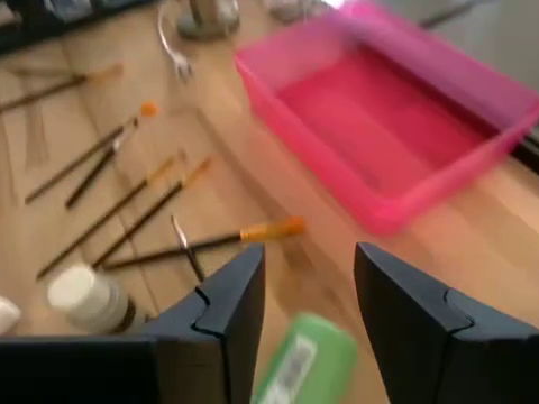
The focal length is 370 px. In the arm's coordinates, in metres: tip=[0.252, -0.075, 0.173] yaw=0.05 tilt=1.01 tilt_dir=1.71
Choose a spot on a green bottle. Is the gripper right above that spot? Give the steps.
Green bottle: at (313, 360)
Going straight down, the gripper lands at: (331, 367)
Offset right in the picture: about -0.011 m
Offset up in the picture: about 0.004 m
Picture right, in the arm's axes = (cos(yaw), sin(yaw)) = (cos(0.05), sin(0.05)) = (0.999, 0.050)
Picture up, in the arm's axes = (-sin(yaw), cos(yaw)) = (-0.050, 0.999)
Move = offset right * picture right + offset up * picture up = -0.011 * (0.999, 0.050) + 0.004 * (-0.050, 0.999) = (-0.011, 0.003) m
Goal = tip + move = (0.252, -0.075) + (-0.011, 0.003) = (0.241, -0.072) m
Distance to move = sqrt((-0.011)^2 + 0.003^2) = 0.011 m
Lined up (within 0.02 m)? 0.011 < 0.02, so yes
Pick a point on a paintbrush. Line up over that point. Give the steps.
Paintbrush: at (264, 231)
Going straight down, the gripper lands at: (331, 367)
Offset right in the picture: about -0.052 m
Offset up in the picture: about 0.122 m
Picture right, in the arm's axes = (cos(yaw), sin(yaw)) = (cos(0.05), sin(0.05)) = (0.999, 0.050)
Picture up, in the arm's axes = (-sin(yaw), cos(yaw)) = (-0.050, 0.999)
Move = offset right * picture right + offset up * picture up = -0.052 * (0.999, 0.050) + 0.122 * (-0.050, 0.999) = (-0.058, 0.119) m
Goal = tip + move = (0.252, -0.075) + (-0.058, 0.119) = (0.194, 0.044) m
Distance to move = sqrt((-0.058)^2 + 0.119^2) = 0.132 m
Already lined up (within 0.02 m)? 0.132 >= 0.02, so no
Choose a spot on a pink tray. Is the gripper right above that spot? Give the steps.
Pink tray: at (395, 116)
Going straight down, the gripper lands at: (331, 367)
Offset right in the picture: about 0.090 m
Offset up in the picture: about 0.268 m
Picture right, in the arm's axes = (cos(yaw), sin(yaw)) = (cos(0.05), sin(0.05)) = (0.999, 0.050)
Picture up, in the arm's axes = (-sin(yaw), cos(yaw)) = (-0.050, 0.999)
Move = offset right * picture right + offset up * picture up = 0.090 * (0.999, 0.050) + 0.268 * (-0.050, 0.999) = (0.077, 0.272) m
Goal = tip + move = (0.252, -0.075) + (0.077, 0.272) = (0.329, 0.197) m
Distance to move = sqrt(0.077^2 + 0.272^2) = 0.283 m
Lined up (within 0.02 m)? 0.283 >= 0.02, so no
